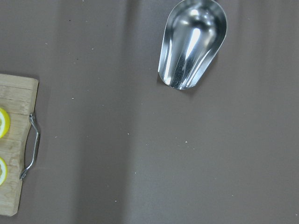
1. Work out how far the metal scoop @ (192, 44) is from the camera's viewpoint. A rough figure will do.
Around 355 mm.
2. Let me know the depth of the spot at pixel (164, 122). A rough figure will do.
Around 380 mm.
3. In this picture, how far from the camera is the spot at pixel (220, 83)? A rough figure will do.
Around 379 mm.
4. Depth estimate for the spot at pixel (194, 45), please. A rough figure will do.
Around 355 mm.
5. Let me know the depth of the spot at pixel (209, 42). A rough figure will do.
Around 353 mm.
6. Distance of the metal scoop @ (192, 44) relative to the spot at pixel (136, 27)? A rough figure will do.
Around 107 mm.
